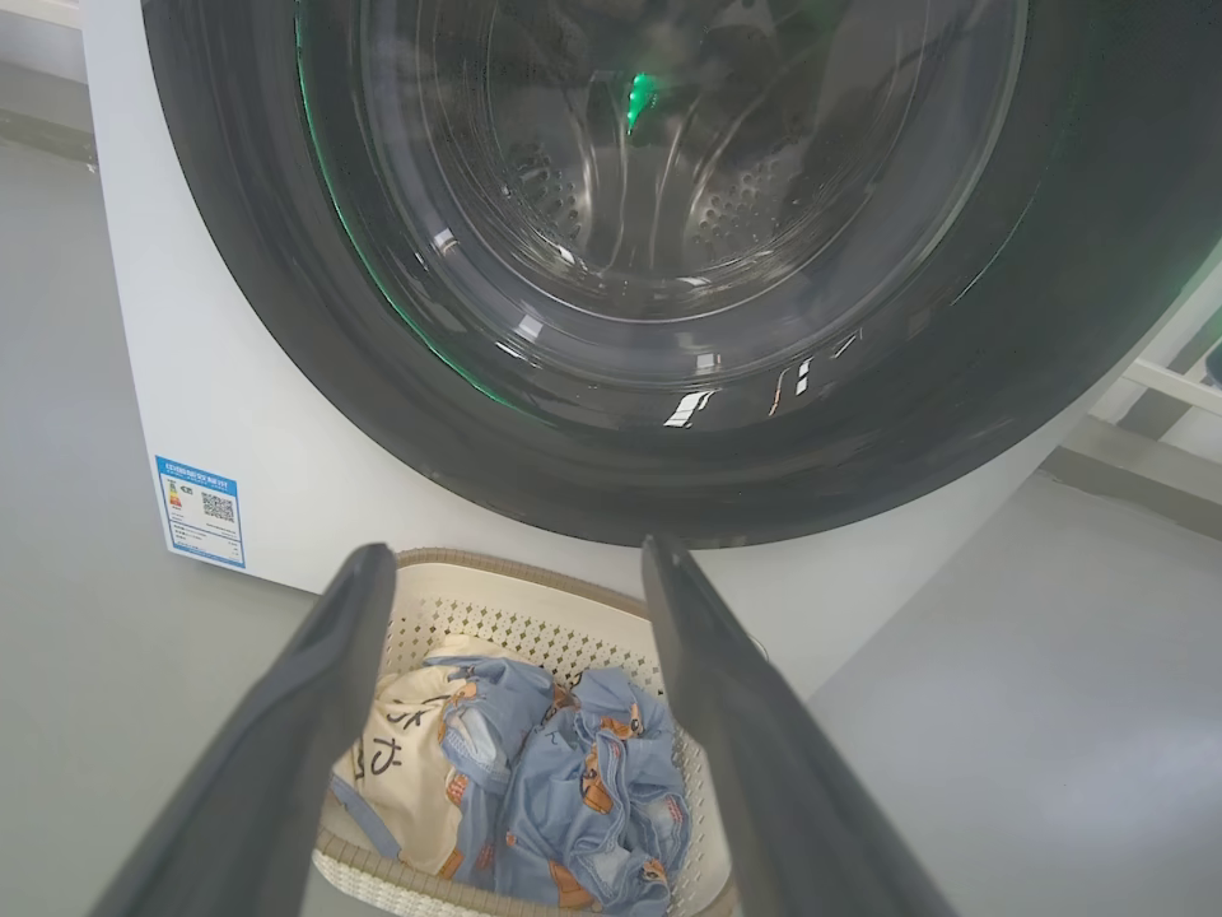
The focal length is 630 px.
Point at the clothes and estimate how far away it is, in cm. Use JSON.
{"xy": [561, 777], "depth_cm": 43.0}
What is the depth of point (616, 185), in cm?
36.1
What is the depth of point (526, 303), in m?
0.395
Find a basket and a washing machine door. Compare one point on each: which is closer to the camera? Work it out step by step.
Basket: pixel (512, 610), depth ~ 51.6 cm
Washing machine door: pixel (1058, 319), depth ~ 28.8 cm
Compare the depths: 28.8 < 51.6
Closer to the camera: washing machine door
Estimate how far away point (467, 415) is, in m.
0.387
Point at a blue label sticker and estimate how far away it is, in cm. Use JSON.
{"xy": [201, 510], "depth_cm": 51.9}
